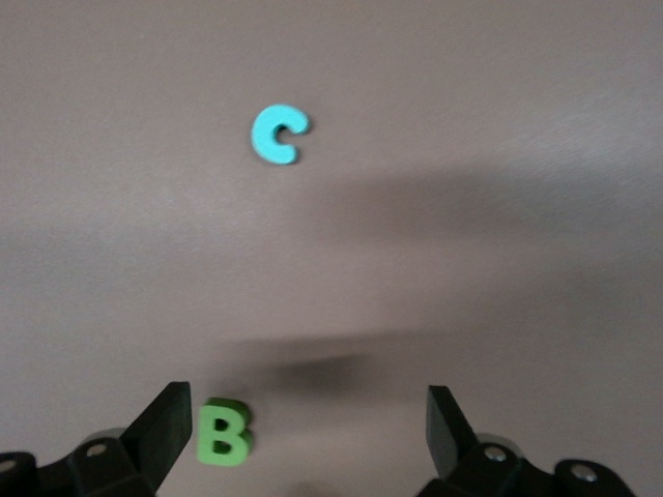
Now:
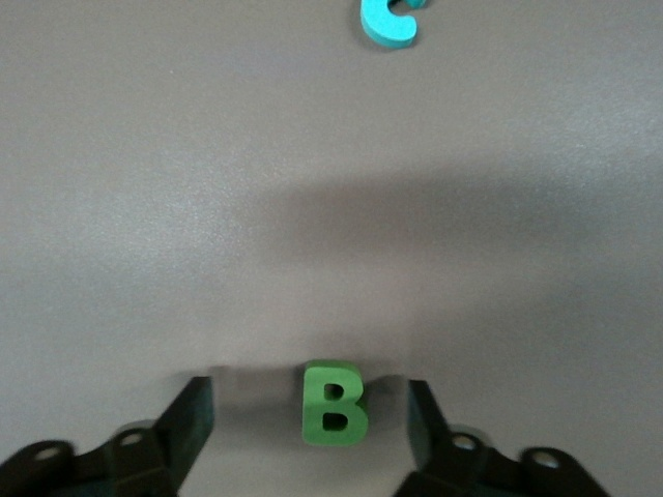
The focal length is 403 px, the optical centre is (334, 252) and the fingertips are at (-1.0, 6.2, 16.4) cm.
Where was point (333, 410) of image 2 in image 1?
[220, 439]
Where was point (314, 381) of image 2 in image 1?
[206, 416]
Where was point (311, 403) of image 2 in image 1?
[204, 432]
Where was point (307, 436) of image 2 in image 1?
[201, 457]
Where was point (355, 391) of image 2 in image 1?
[238, 426]
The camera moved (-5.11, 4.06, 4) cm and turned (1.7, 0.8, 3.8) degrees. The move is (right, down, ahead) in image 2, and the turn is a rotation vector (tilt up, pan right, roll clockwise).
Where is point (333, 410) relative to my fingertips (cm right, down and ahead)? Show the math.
In image 1: (220, 439)
Lens distortion: small
Corrected for the turn = (220, 439) rotated by (-1.7, -0.8, -3.8) degrees = (225, 462)
Shift in x = 225 - 333 = -108 px
Pixels from centre = 225 - 334 = -109 px
Depth = (focal length * move right - pixels from centre * move ahead) / shift = (403 * (-5.11) - (-109) * 4) / (-108) = (-2059.33 - (-436)) / (-108) = -1623.33 / (-108) = 15.0 cm
Right of the camera = (x - centre x) * depth / focal length = (333 - 334) * 15.0 / 403 = 0.0 cm
Down from the camera = (y - centre y) * depth / focal length = (410 - 252) * 15.0 / 403 = 5.9 cm
From the fingertips = (right, down, depth) - fingertips = (0.0, 5.9, 15.0) - (-1.0, 6.2, 16.4) = (1.0, -0.3, -1.4) cm
Between the fingers? yes
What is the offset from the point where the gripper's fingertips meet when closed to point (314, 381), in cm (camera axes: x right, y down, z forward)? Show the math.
In image 1: (206, 416)
Lens distortion: small
Corrected for the turn = (206, 416) rotated by (-1.7, -0.8, -3.8) degrees = (210, 439)
Shift in x = 210 - 314 = -104 px
Pixels from centre = 210 - 334 = -124 px
Depth = (focal length * move right - pixels from centre * move ahead) / shift = (403 * (-5.11) - (-124) * 4) / (-104) = (-2059.33 - (-496)) / (-104) = -1563.33 / (-104) = 15.0 cm
Right of the camera = (x - centre x) * depth / focal length = (314 - 334) * 15.0 / 403 = -0.7 cm
Down from the camera = (y - centre y) * depth / focal length = (381 - 252) * 15.0 / 403 = 4.8 cm
From the fingertips = (right, down, depth) - fingertips = (-0.7, 4.8, 15.0) - (-1.0, 6.2, 16.4) = (0.3, -1.4, -1.4) cm
Between the fingers? maybe
